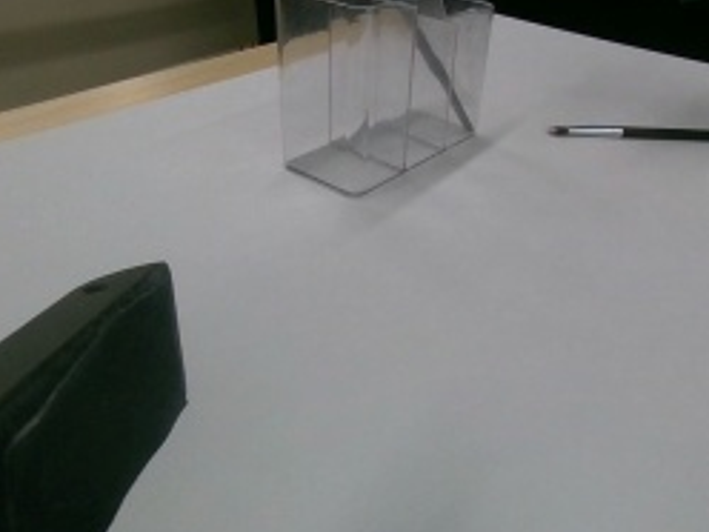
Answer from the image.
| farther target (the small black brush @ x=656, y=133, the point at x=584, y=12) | the point at x=584, y=12 |
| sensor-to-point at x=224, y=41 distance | 1.769 meters |
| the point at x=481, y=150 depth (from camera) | 0.392 meters |
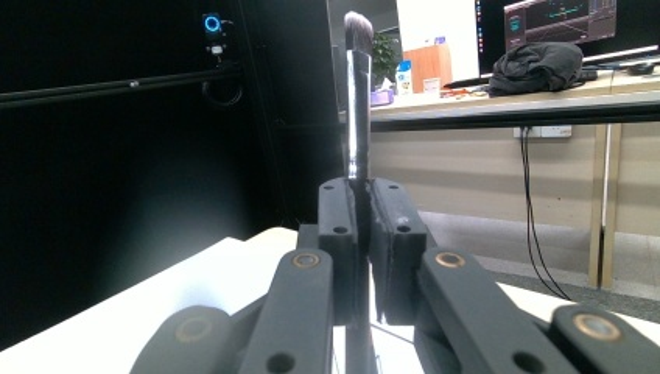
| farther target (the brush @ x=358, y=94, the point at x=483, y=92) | the point at x=483, y=92 |
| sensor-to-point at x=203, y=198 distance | 1.381 meters |
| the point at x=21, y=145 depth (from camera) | 0.969 meters |
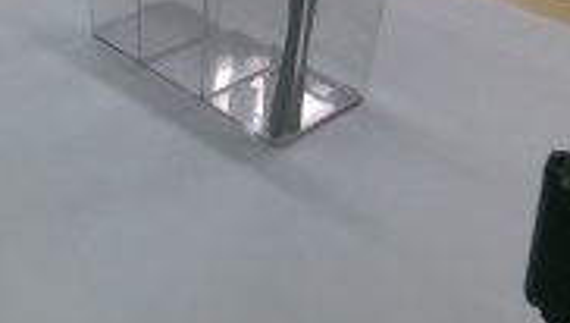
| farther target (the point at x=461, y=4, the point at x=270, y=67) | the point at x=461, y=4 |
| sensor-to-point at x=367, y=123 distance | 0.283 meters |
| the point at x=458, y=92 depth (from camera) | 0.308 meters |
